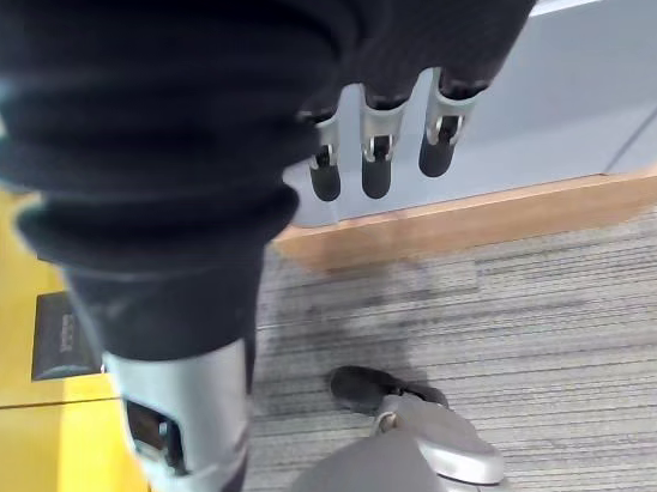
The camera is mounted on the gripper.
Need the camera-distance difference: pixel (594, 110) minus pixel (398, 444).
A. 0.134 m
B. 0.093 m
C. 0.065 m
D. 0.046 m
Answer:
B.
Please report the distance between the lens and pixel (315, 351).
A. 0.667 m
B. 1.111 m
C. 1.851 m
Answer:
A.
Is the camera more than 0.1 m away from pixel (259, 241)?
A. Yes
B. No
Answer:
B.
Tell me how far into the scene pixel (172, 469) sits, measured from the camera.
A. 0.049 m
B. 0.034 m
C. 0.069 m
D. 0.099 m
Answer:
C.
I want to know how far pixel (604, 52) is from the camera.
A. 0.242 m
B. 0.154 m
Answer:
A.
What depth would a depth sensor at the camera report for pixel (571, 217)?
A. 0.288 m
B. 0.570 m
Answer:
B.
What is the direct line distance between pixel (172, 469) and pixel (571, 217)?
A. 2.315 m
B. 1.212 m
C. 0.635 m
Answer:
C.
